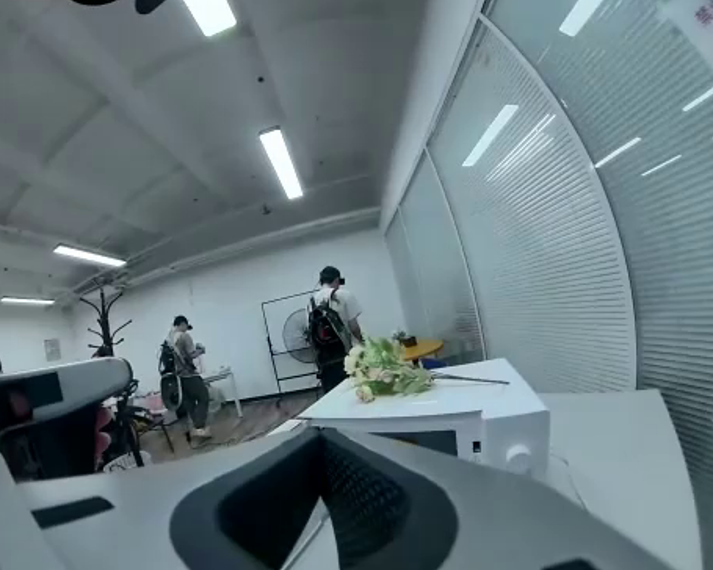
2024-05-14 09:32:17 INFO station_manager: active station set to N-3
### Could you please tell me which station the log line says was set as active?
N-3

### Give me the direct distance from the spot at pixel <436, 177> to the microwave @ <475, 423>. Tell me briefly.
Best guess: 1.97 m.

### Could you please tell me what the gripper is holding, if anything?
Nothing

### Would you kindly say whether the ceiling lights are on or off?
The ceiling lights are on.

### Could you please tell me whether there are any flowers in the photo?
Yes, there are.

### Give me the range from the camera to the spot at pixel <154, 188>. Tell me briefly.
I'd estimate 2.95 m.

